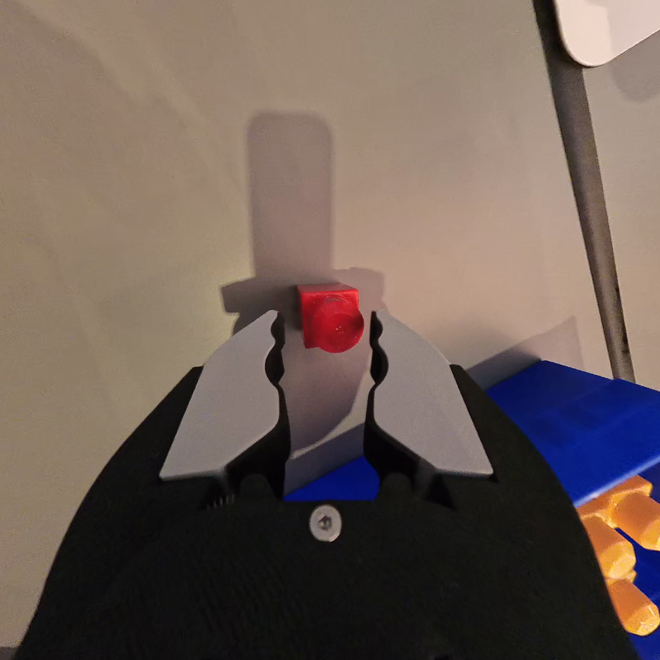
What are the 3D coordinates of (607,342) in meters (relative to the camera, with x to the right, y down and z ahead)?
(0.246, 0.011, 0.245)

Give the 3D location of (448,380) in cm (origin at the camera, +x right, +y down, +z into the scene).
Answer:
(3.7, 1.6, 8.8)

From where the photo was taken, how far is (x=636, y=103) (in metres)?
0.190

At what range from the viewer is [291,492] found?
0.222 meters

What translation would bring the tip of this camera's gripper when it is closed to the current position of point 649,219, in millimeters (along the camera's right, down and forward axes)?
(252, -80, 72)

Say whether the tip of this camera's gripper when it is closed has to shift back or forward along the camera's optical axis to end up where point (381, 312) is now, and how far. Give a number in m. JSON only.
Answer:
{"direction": "back", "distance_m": 0.020}

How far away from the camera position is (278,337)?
0.118m

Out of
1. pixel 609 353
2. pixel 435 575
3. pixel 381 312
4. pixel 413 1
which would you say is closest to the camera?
pixel 435 575

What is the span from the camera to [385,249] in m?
0.185

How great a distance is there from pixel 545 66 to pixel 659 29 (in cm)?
7.9

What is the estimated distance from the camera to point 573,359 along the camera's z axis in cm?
24.3

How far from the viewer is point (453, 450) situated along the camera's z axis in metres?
0.067

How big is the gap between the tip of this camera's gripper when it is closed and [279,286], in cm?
5.0

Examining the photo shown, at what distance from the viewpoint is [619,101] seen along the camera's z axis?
0.187 meters

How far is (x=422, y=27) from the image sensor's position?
154 millimetres

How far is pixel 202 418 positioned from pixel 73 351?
0.490 feet

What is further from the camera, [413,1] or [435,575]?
[413,1]

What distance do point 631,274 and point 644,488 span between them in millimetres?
164

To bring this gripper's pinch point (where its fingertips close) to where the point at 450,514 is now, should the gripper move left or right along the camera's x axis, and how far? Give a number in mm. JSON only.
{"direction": "right", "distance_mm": 24}

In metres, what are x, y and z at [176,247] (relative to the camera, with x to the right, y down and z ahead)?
(-0.089, -0.048, 0.161)

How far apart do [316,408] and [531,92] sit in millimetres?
253

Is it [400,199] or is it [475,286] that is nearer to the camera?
[400,199]

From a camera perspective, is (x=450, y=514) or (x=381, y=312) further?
(x=381, y=312)

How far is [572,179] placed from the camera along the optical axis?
0.197 metres

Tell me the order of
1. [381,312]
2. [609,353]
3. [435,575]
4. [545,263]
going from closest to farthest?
[435,575] < [381,312] < [545,263] < [609,353]

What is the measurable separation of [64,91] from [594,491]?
317 mm

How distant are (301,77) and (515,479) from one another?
200 millimetres
